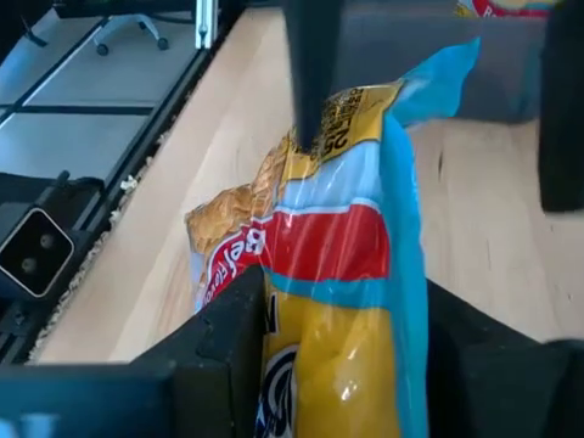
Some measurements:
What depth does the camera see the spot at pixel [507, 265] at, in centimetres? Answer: Roughly 23.7 centimetres.
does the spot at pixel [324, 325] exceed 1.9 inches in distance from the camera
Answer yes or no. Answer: yes
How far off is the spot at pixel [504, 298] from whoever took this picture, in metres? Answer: Close to 0.224 metres.
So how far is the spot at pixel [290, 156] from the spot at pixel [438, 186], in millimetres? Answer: 207 millimetres or so.
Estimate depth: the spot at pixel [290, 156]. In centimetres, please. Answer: 10.3 centimetres or so.
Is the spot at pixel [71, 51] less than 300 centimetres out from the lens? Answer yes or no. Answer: yes
